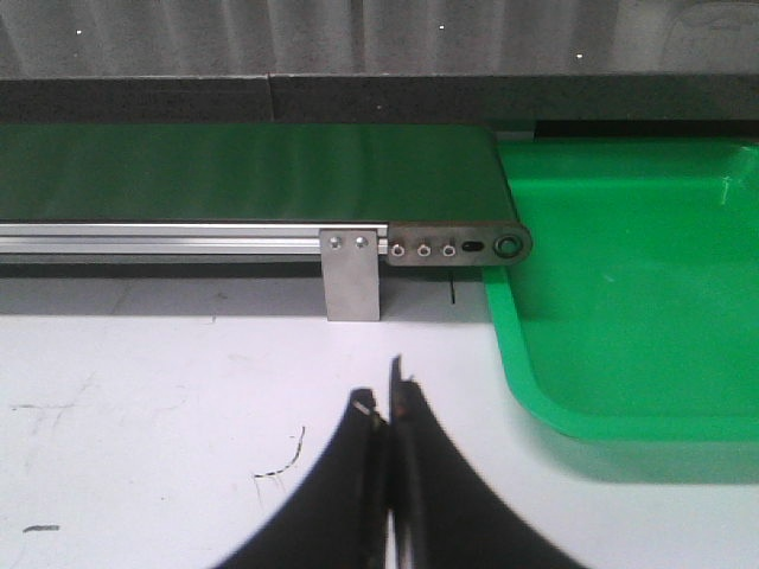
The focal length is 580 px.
The sideways correction needed to align the end effector with the green tray at 640,298 is 16.6 cm right.
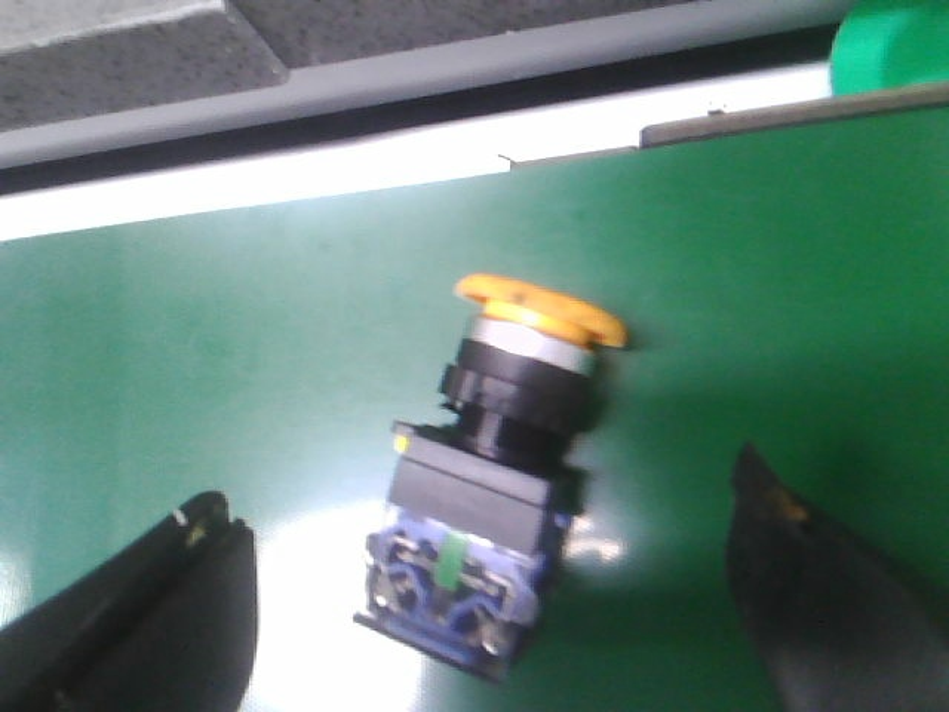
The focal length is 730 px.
The sideways correction needed to align the end effector with the green roller at 890,45 is 11.4 cm right.
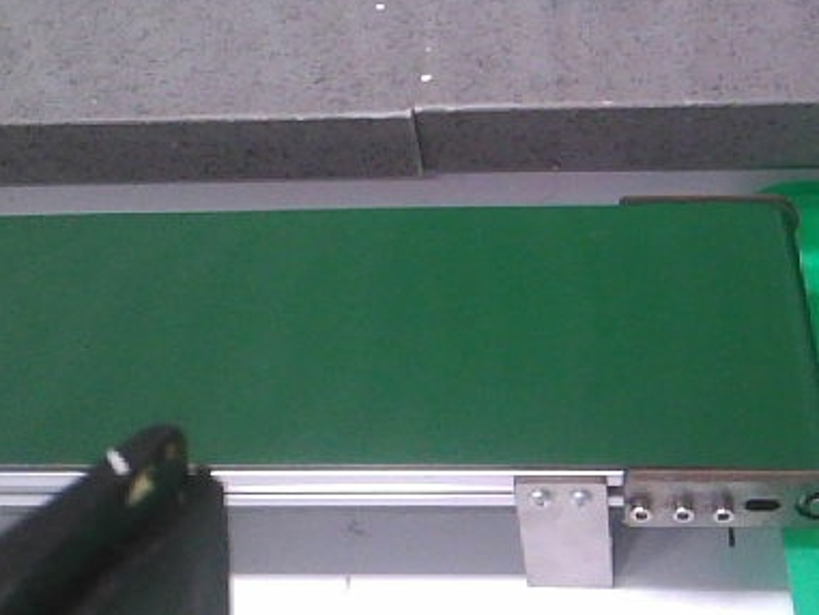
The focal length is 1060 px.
The sideways correction needed to align the end effector with the belt at 332,325 is 9.1 cm left.
